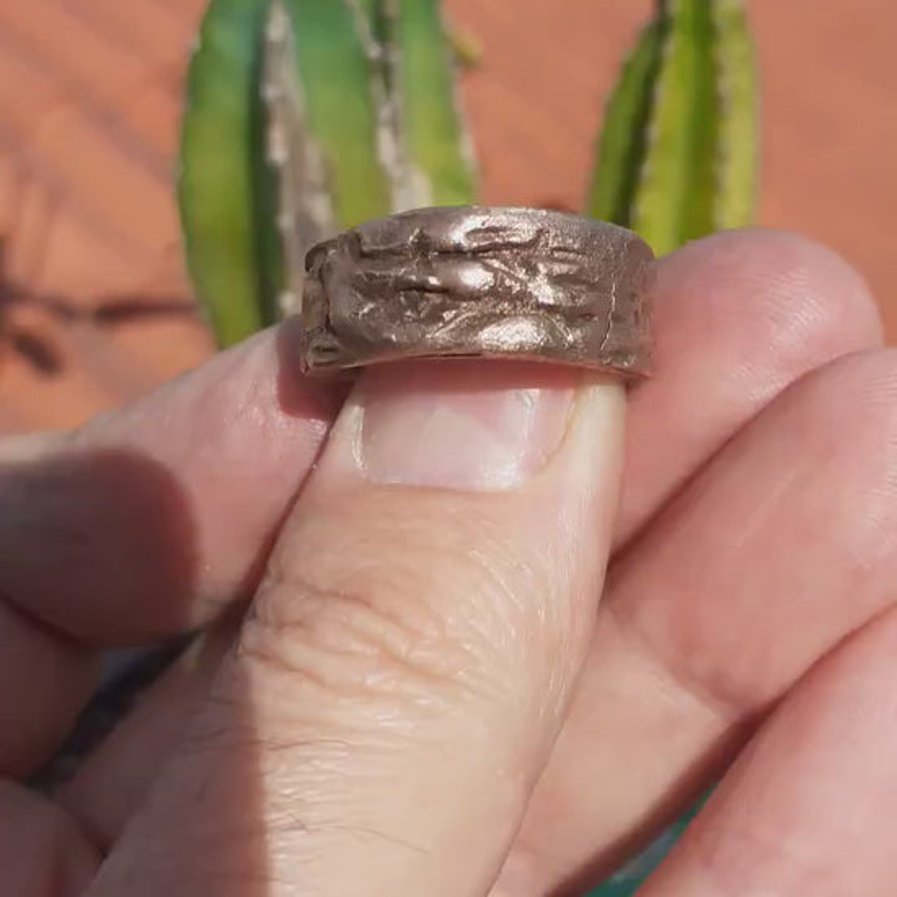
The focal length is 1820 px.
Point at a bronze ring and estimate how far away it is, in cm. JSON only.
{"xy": [478, 291], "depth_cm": 11.8}
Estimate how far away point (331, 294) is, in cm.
12.2
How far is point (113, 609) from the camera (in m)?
0.156
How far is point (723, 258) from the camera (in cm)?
14.4
